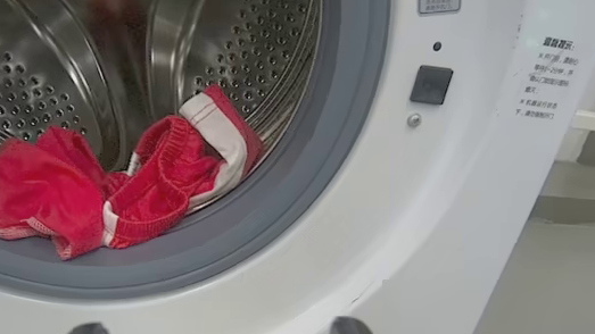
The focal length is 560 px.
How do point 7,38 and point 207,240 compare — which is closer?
point 207,240

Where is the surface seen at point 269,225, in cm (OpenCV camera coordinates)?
(-1.9, 4.0, 37.5)

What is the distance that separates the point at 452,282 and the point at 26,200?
317mm

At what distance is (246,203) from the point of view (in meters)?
0.387

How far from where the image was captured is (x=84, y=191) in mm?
404

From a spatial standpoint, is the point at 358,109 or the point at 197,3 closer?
the point at 358,109

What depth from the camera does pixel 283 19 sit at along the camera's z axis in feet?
2.256

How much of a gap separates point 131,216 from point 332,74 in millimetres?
185

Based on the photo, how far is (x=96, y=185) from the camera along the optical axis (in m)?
0.446

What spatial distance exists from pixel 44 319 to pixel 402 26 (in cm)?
30.0

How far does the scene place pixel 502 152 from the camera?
377 millimetres

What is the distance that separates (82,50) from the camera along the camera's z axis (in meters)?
0.645

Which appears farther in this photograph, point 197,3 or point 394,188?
point 197,3

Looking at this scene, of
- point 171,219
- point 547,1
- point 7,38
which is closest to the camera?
point 547,1

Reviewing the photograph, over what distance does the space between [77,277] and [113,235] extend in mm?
47

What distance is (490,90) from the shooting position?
364 millimetres

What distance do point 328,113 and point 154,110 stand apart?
0.372m

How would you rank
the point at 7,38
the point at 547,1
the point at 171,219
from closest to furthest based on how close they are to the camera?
the point at 547,1 < the point at 171,219 < the point at 7,38

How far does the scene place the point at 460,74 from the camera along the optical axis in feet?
1.207

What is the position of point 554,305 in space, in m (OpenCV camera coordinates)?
(0.506, 0.274, 1.110)

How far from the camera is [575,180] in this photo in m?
1.603

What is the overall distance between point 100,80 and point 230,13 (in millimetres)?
168

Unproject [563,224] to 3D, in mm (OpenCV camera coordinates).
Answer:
(685, 155, 1500)
